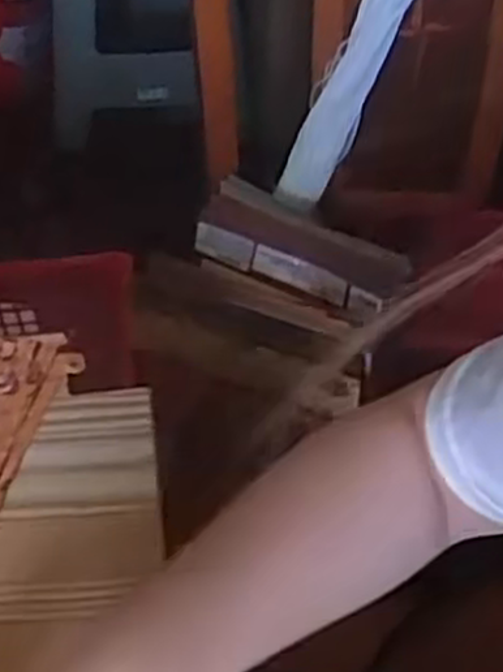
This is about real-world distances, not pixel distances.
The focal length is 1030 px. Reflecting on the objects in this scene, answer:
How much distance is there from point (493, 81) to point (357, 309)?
0.363 m

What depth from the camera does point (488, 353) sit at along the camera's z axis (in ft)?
1.437

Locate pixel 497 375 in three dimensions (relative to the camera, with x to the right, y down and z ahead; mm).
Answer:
(97, 15, 420)

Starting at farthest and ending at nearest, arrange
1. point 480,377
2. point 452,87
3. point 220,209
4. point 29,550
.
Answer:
point 452,87
point 220,209
point 29,550
point 480,377

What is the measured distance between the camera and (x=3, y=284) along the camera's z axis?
3.277 ft

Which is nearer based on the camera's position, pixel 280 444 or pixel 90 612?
pixel 90 612

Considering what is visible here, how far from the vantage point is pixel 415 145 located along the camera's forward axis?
3.533ft

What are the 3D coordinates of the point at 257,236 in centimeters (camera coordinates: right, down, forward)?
(0.5, -9.1, 93.7)

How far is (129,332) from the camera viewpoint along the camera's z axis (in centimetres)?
85.6

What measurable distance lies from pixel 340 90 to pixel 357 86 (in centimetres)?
1.9

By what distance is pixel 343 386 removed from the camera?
822 mm

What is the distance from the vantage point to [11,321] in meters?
1.021

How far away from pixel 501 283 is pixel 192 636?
826mm

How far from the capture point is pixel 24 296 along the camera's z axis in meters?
1.008

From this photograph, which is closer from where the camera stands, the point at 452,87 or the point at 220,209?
the point at 220,209

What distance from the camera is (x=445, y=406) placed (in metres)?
0.441

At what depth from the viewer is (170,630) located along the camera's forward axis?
0.375 metres

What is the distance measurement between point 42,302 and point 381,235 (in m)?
0.367

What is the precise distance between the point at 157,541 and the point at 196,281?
1.388ft

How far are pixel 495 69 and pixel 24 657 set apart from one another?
32.62 inches

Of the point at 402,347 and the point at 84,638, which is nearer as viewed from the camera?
the point at 84,638

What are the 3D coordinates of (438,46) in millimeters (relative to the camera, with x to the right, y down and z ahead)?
(187, -289, 1020)

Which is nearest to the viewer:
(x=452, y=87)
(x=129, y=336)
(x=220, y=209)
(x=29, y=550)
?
(x=29, y=550)
